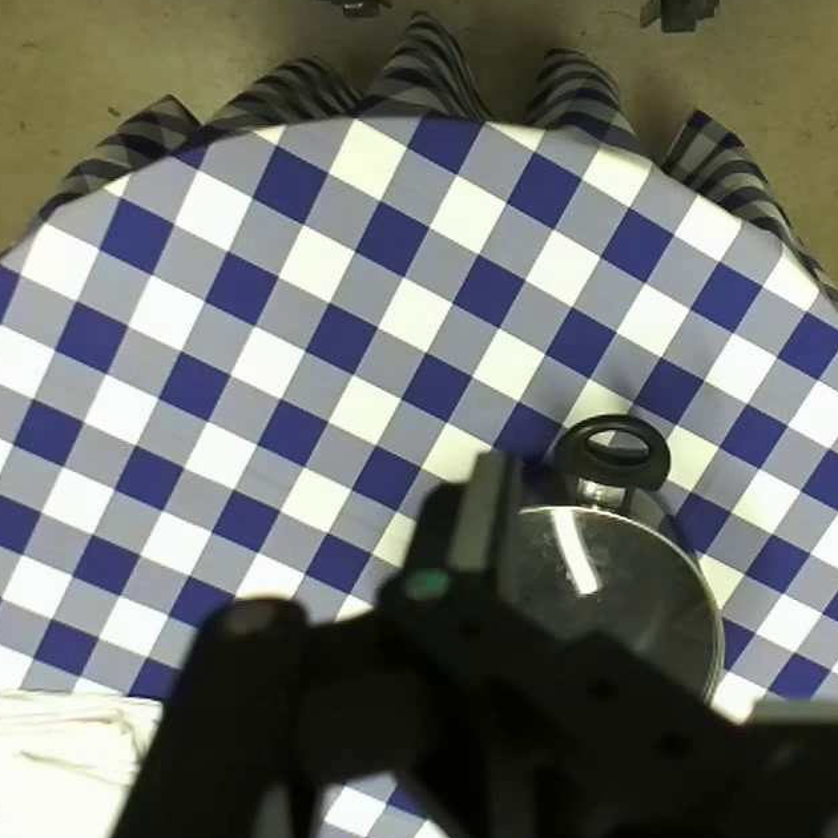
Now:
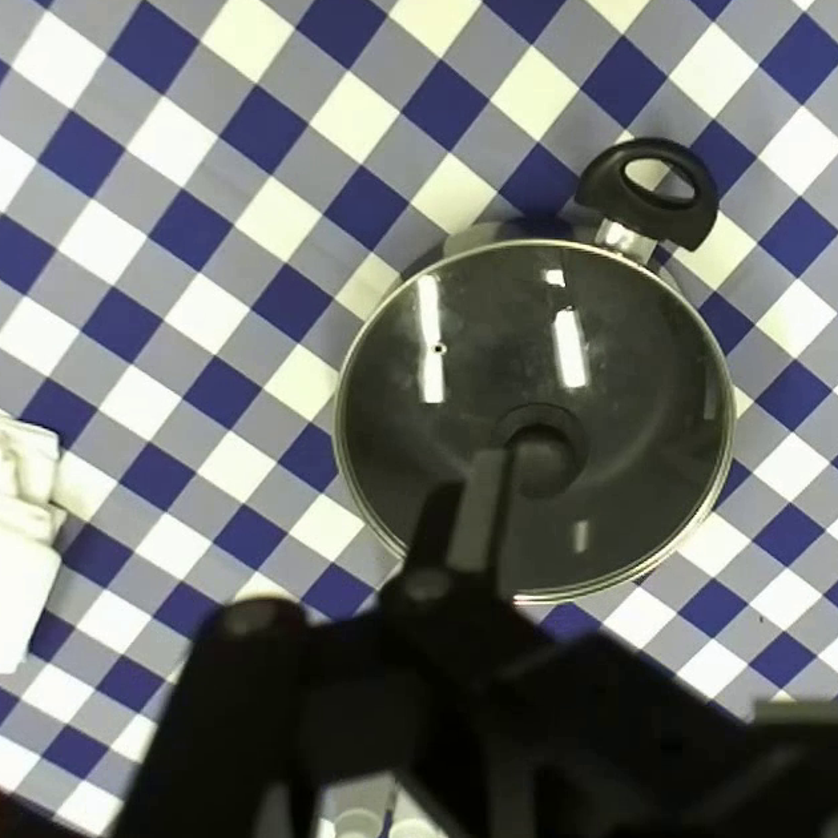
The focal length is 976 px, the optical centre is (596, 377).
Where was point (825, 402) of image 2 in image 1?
[806, 564]
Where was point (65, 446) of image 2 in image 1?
hidden
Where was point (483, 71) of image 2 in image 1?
[463, 355]
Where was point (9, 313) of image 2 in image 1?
[109, 611]
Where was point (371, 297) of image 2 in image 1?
[400, 546]
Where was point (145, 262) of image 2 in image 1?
[213, 552]
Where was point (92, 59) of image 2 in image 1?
[147, 404]
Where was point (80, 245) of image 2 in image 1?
[158, 548]
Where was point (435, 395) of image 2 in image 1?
hidden
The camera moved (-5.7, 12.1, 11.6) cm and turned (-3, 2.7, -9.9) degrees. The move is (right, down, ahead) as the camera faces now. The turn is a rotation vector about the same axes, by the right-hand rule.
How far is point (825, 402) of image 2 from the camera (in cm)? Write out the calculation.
Match in image 1: (806, 564)
Lens distortion: small
With the camera's turn undone = (806, 564) rotated by (3, -2.7, 9.9) degrees = (727, 539)
Disparity in y = 539 - 402 = 137 px
Pixels from centre = 539 - 377 = 162 px
Depth = (focal length * move down - pixels from centre * move ahead) / disparity = (976 * 12.1 - 162 * 11.6) / 137 = (11809.6 - 1879.2) / 137 = 9930.4 / 137 = 72.5 cm
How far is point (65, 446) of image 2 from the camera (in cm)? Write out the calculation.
Match in image 1: hidden, so can't triangulate
Depth by eye: about 71.7 cm
